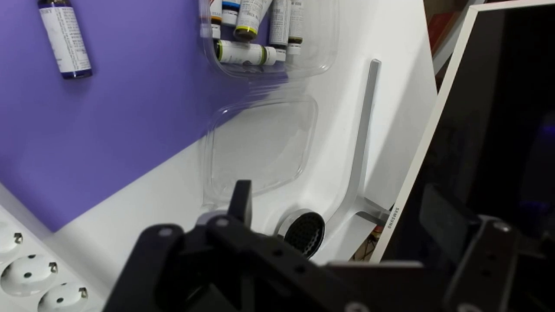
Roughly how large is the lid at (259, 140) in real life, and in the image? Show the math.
Physical size ≈ 13.3 cm
Opposite edges: (259, 100), (260, 193)
Apparent size = sqrt((260 - 259)^2 + (193 - 100)^2) = 93 px
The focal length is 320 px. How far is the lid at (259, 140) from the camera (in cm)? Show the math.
Distance = focal length * physical size / apparent size = 320 * 13.3 / 93 = 45.8 cm
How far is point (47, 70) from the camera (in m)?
0.274
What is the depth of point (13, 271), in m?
0.273
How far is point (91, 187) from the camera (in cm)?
31.8
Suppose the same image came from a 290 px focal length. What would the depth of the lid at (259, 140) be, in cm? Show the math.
Distance = focal length * physical size / apparent size = 290 * 13.3 / 93 = 41.5 cm
